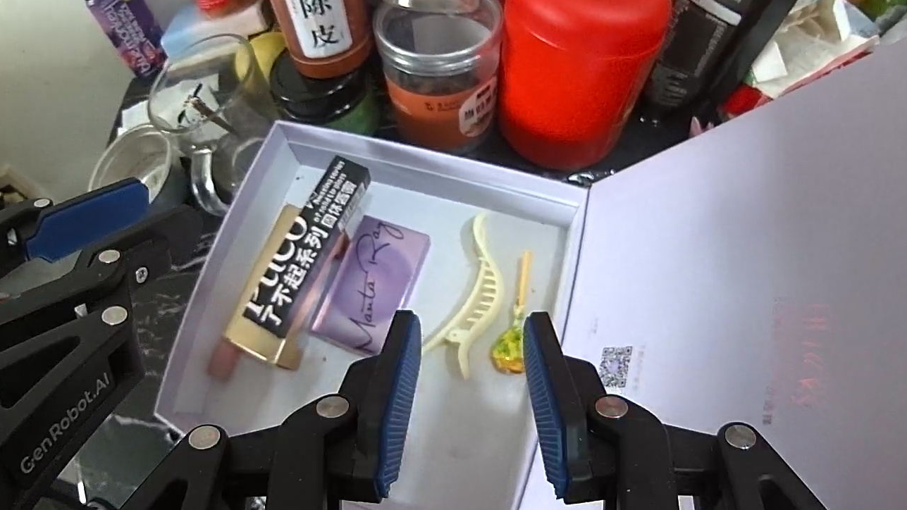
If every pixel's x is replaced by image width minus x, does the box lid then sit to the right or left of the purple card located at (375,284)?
Left

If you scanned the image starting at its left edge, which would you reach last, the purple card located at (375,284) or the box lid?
The box lid

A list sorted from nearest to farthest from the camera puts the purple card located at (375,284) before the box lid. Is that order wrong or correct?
Wrong

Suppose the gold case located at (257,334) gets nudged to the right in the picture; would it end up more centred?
Yes

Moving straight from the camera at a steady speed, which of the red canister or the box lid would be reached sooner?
The box lid

